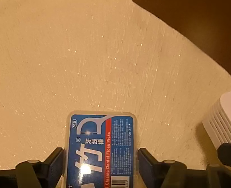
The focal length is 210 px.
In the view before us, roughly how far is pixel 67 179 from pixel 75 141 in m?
0.028

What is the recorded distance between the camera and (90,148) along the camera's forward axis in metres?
0.144

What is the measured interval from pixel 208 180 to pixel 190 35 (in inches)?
9.44

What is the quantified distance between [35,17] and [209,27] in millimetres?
252

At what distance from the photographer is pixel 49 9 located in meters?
0.304

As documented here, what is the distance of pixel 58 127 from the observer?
21.6 cm

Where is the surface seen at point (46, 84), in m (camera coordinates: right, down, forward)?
(-0.082, -0.012, 0.240)

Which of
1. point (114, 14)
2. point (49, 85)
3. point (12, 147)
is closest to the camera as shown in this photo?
point (12, 147)

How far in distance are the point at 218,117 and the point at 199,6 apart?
145 mm

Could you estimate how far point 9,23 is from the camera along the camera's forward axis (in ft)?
0.945

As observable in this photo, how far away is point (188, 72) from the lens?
25.8cm

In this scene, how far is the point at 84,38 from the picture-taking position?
0.904 feet

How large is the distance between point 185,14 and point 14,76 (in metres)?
0.239

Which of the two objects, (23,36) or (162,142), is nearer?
(162,142)

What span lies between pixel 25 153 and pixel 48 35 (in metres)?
0.164

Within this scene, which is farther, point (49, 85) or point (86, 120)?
point (49, 85)

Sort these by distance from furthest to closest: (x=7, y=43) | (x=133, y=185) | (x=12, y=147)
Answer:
(x=7, y=43)
(x=12, y=147)
(x=133, y=185)

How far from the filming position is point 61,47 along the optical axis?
26.7 centimetres

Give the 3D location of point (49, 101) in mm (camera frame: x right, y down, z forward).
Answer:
(-75, 8, 229)

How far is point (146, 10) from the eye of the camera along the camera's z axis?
1.010 feet

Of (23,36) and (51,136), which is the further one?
(23,36)

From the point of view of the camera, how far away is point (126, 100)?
0.771 feet

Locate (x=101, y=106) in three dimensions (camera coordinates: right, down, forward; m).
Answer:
(-0.015, 0.014, 0.230)
